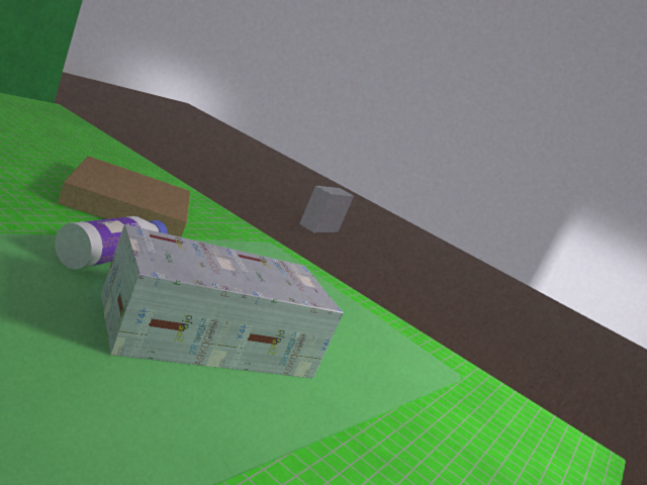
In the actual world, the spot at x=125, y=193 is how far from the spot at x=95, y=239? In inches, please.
7.9 inches
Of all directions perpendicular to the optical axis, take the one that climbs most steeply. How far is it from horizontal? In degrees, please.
75 deg
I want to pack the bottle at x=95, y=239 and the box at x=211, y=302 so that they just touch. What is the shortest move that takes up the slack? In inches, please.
1.3 inches
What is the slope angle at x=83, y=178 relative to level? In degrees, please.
0 deg
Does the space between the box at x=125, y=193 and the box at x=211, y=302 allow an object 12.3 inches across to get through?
no
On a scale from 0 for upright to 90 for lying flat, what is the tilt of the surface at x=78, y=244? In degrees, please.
0 deg
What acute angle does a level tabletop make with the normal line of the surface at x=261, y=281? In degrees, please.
90 deg
